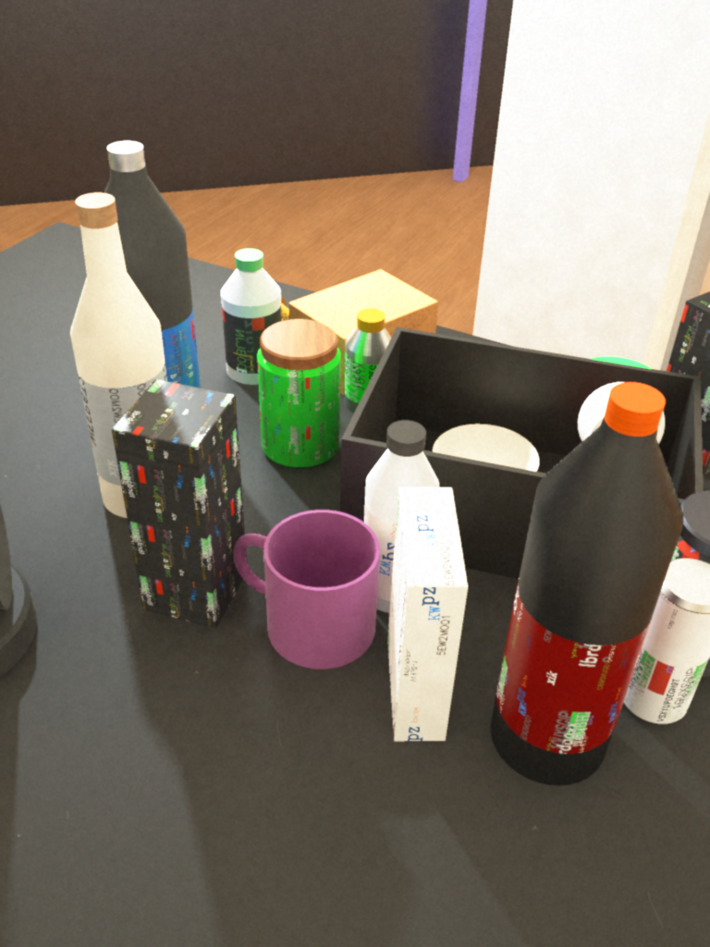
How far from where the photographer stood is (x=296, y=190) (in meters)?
3.889

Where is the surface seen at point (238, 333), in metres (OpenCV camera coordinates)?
(-0.131, -0.157, 1.022)

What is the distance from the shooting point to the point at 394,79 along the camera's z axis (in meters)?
3.812

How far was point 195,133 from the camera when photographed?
146.65 inches

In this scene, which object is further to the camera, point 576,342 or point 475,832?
point 576,342

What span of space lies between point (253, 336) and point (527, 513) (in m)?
0.402

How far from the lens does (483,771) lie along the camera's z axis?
673 mm

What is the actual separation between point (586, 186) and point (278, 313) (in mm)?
1151

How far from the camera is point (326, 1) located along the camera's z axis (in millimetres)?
3554

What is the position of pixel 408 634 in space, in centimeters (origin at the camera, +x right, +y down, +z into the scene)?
(3.6, 10.8, 61.5)

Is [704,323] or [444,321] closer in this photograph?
[704,323]

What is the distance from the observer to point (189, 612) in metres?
0.770

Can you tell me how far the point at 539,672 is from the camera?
0.602 meters

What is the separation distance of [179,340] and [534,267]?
1392mm

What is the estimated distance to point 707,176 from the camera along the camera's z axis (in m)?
2.096

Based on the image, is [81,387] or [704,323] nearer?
[81,387]

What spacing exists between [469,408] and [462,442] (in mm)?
46
